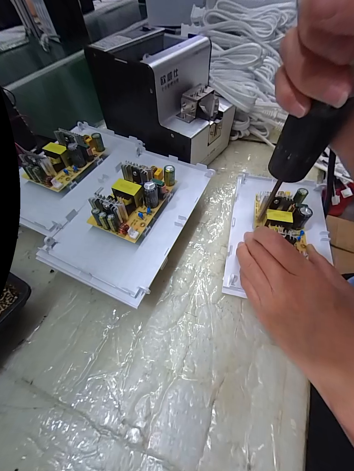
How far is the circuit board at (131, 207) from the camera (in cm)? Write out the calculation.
Edge pixels: (170, 164), (120, 237)
True span: about 9.8 cm
Apparent span = sqrt((170 - 120)^2 + (237 - 164)^2) = 88 px
Focal length: about 200 px
Distance from the camera = focal length * true span / apparent span = 200 * 9.8 / 88 = 22.3 cm
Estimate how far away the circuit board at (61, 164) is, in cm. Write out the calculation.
Edge pixels: (23, 176), (103, 141)
True span: about 11.5 cm
Apparent span = sqrt((103 - 23)^2 + (176 - 141)^2) = 87 px
Distance from the camera = focal length * true span / apparent span = 200 * 11.5 / 87 = 26.4 cm
